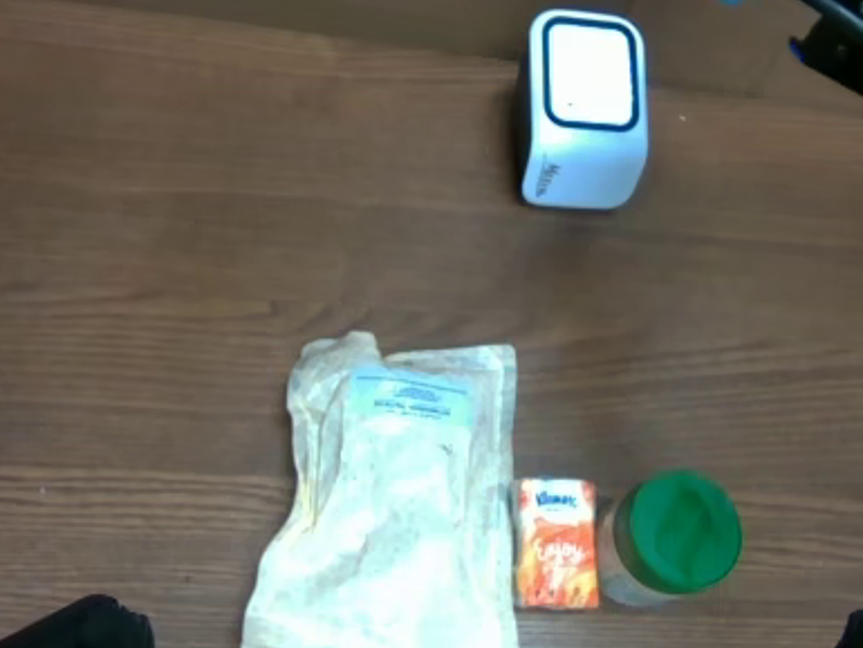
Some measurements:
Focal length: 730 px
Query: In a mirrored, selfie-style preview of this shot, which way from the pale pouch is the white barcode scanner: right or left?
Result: Left
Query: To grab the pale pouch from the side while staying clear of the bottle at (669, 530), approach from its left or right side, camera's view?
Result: Left
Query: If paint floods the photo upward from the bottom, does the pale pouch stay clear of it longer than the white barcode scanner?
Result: No
